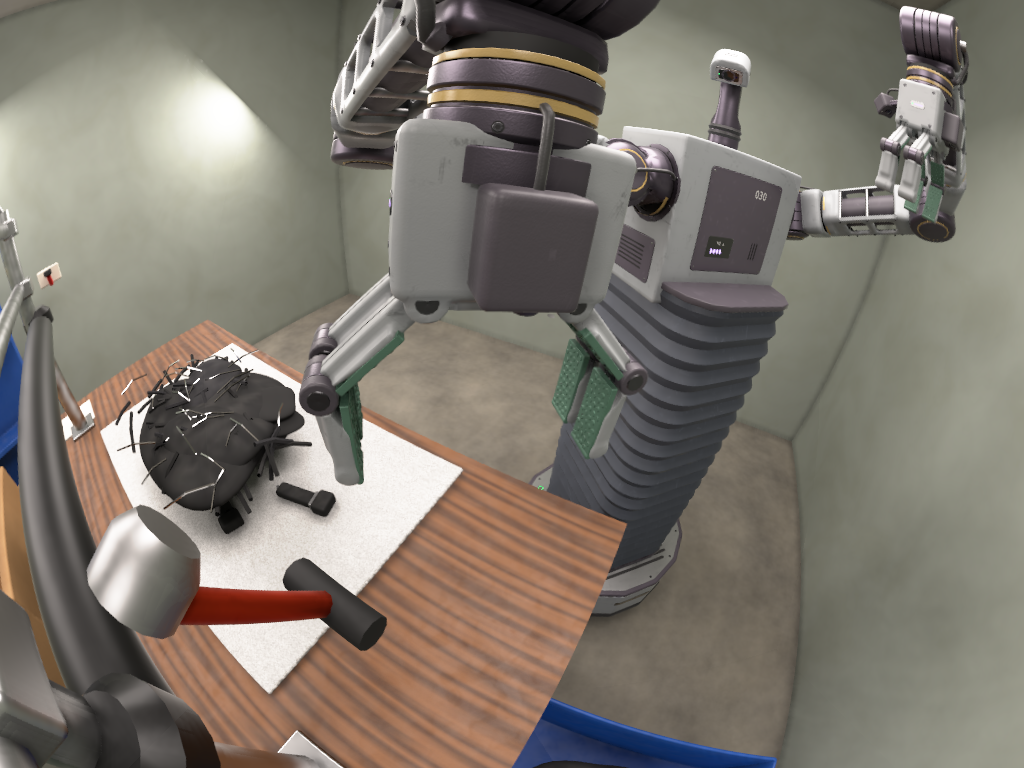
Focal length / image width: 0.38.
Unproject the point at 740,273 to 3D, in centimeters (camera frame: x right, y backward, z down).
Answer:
(44.6, -65.4, -21.6)

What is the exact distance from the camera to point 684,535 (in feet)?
4.884

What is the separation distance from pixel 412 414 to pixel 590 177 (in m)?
1.983

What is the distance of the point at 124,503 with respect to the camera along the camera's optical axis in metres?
0.573

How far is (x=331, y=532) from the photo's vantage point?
0.638m

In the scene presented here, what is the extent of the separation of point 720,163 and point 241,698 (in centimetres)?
113.9

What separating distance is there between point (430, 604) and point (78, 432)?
1258 mm

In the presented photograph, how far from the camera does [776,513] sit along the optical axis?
5.142 feet

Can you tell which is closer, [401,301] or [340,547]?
[401,301]

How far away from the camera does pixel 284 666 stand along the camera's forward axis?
0.420m

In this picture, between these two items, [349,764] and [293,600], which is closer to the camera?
[293,600]

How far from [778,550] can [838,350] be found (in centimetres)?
112.2

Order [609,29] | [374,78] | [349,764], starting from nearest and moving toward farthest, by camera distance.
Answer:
1. [609,29]
2. [374,78]
3. [349,764]

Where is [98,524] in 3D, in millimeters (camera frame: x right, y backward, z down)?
(-973, -504, 331)

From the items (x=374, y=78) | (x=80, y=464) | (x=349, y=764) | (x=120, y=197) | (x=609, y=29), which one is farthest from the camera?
(x=120, y=197)

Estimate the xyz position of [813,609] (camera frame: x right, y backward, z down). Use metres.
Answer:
(1.197, -1.044, 0.895)

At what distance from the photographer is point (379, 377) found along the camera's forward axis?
2245mm

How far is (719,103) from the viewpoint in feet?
1.673

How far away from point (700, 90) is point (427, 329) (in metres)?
2.287

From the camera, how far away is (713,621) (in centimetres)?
115.6

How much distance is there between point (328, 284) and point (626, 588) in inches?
119.46

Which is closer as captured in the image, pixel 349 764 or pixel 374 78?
pixel 374 78

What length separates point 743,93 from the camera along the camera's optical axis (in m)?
1.248
